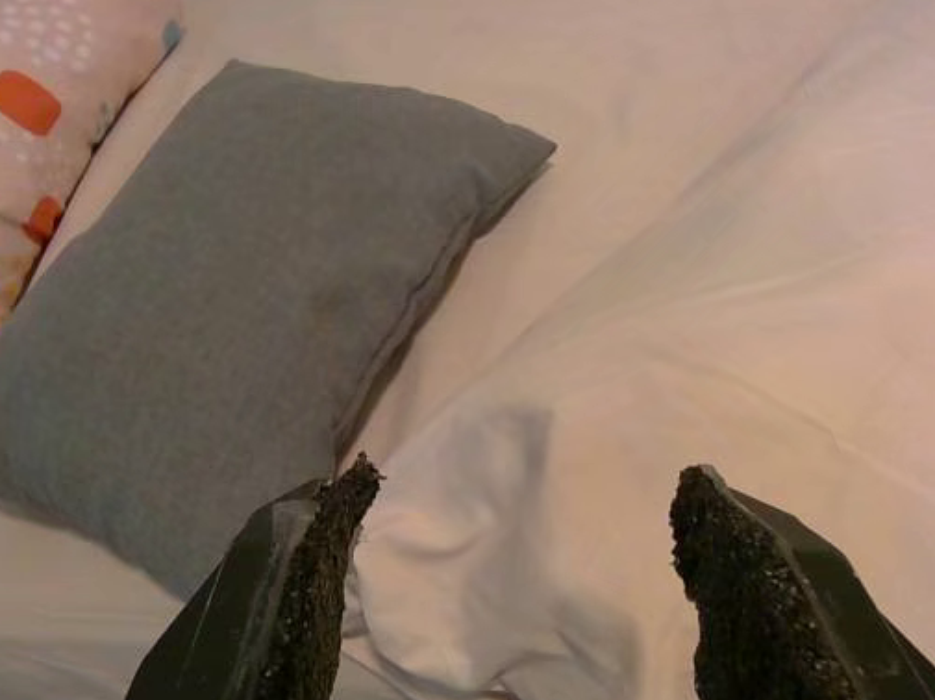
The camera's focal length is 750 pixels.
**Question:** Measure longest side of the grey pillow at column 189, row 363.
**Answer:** 36.2 cm.

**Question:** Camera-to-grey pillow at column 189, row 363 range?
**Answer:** 40.5 cm.

